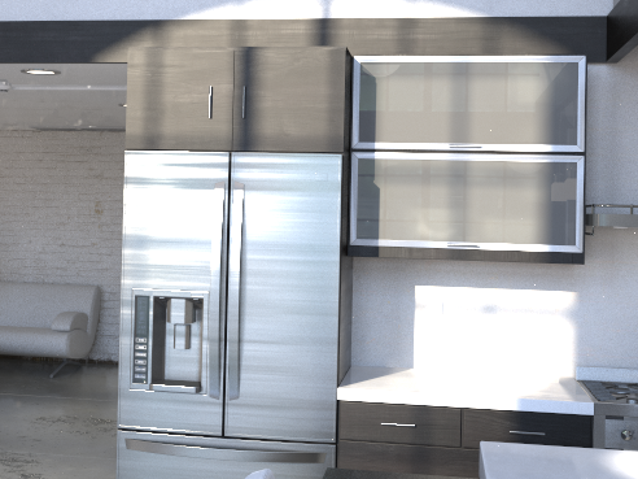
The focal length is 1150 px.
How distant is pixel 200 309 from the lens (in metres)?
4.55

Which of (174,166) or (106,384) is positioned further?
(106,384)

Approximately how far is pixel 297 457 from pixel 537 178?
1.43m

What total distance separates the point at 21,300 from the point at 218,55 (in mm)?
7045

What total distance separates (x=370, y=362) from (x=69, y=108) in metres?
4.37

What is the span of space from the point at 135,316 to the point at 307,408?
0.75 meters

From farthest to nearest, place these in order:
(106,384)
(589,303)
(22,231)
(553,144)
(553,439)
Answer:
(22,231)
(106,384)
(589,303)
(553,144)
(553,439)

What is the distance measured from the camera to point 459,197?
183 inches

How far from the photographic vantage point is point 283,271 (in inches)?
173

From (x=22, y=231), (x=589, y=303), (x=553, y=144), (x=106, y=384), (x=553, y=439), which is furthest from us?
(x=22, y=231)

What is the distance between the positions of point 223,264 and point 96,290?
682 centimetres

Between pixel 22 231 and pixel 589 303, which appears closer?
pixel 589 303

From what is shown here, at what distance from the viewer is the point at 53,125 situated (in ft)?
34.2

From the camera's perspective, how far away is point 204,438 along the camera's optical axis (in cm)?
444

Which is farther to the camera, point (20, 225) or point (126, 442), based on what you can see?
point (20, 225)

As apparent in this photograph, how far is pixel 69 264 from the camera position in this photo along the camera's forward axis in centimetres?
1125

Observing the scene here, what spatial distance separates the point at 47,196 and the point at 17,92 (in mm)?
3931

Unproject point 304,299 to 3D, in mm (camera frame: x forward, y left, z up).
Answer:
(4392, 59, -225)

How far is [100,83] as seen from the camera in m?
6.80

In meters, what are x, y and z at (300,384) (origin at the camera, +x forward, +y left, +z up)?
(4.40, 0.07, -0.55)

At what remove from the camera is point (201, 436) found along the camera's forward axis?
4.44 metres

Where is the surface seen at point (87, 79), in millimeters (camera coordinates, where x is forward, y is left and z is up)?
(6596, 1351, 931)

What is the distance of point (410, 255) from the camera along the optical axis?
15.4ft
